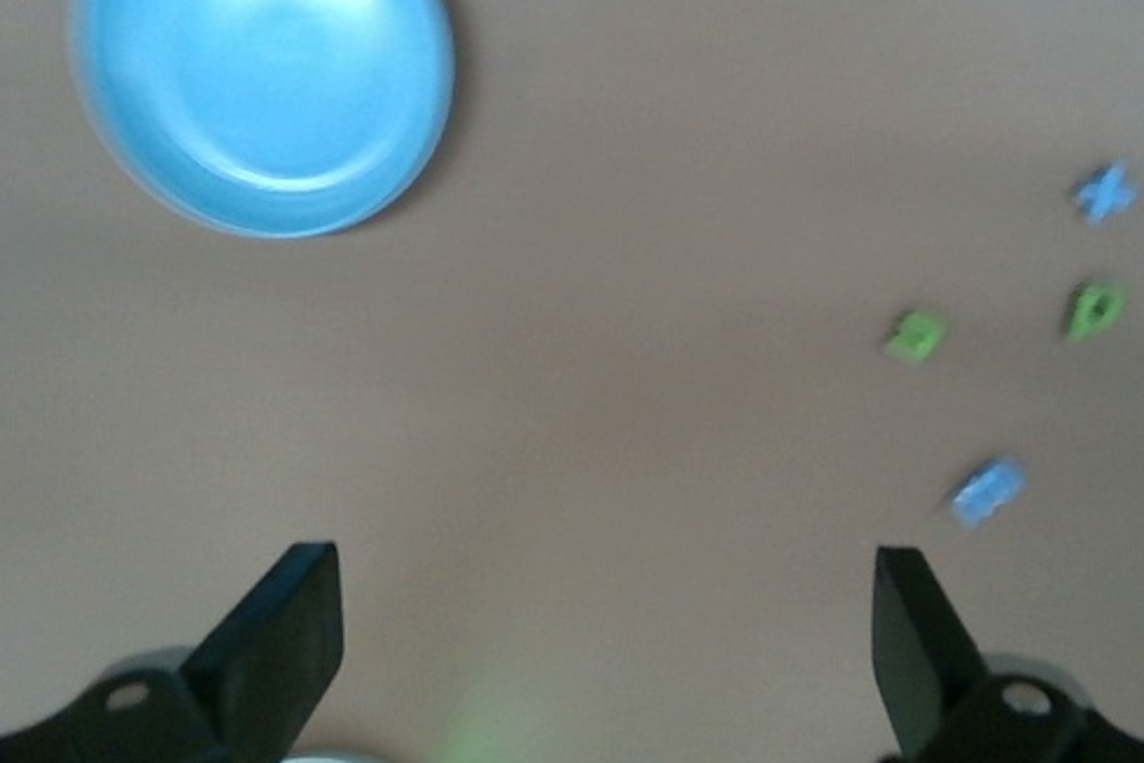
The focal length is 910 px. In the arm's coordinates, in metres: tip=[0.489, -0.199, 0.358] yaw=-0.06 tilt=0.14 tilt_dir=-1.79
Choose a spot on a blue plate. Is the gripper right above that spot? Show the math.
Blue plate: at (262, 45)
Where the gripper would land: (658, 220)
Offset right in the picture ≈ -0.217 m
Offset up in the picture ≈ 0.105 m
Picture right, in the arm's axes = (cos(yaw), sin(yaw)) = (cos(-0.06), sin(-0.06)) = (0.998, -0.060)
Picture up, in the arm's axes = (-sin(yaw), cos(yaw)) = (0.060, 0.998)
Move = offset right * picture right + offset up * picture up = -0.217 * (0.998, -0.060) + 0.105 * (0.060, 0.998) = (-0.210, 0.118) m
Goal = tip + move = (0.489, -0.199) + (-0.210, 0.118) = (0.279, -0.081) m
Distance to move = sqrt((-0.210)^2 + 0.118^2) = 0.241 m
Lined up (within 0.02 m)? 0.241 >= 0.02, so no
